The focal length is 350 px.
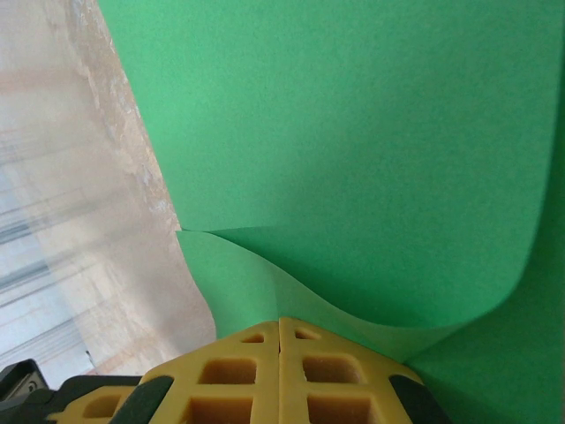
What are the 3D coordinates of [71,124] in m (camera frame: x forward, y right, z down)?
(0.165, -0.100, -0.041)

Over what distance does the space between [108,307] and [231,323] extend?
0.213m

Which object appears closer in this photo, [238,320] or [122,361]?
[238,320]

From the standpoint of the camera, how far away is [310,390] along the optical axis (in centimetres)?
5.9

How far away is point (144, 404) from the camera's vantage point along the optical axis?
0.182ft

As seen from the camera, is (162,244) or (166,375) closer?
(166,375)

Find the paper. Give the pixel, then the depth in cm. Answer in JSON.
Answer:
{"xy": [353, 132], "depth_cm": 5.5}

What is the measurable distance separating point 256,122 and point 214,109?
0.55 inches

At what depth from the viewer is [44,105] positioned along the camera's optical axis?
0.189 metres

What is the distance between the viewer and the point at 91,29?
0.112 metres

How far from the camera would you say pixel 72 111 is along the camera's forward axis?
0.157m

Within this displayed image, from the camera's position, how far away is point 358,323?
0.232 ft

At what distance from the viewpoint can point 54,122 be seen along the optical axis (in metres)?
0.186

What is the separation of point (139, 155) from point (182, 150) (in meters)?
0.034

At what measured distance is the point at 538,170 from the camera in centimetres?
4.0

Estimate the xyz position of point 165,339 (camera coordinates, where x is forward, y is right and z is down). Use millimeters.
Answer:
(190, -63, 71)

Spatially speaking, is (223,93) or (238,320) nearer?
(223,93)

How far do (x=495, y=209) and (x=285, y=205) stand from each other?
0.040 m
